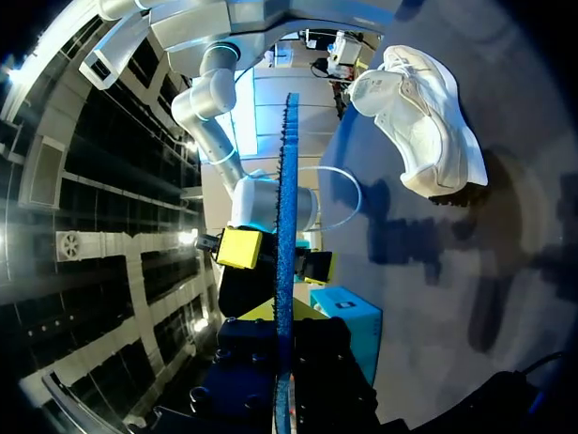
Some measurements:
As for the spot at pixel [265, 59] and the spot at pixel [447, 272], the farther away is the spot at pixel [265, 59].
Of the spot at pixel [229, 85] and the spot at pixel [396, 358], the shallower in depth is the spot at pixel [396, 358].
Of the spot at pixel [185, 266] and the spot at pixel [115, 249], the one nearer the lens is the spot at pixel [115, 249].
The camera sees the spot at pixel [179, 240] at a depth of 5.66 meters.
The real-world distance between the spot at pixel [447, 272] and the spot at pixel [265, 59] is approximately 3.23 meters.
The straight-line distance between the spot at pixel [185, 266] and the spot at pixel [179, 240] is 0.92 meters.
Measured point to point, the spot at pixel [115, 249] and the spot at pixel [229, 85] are 4.84 meters apart.
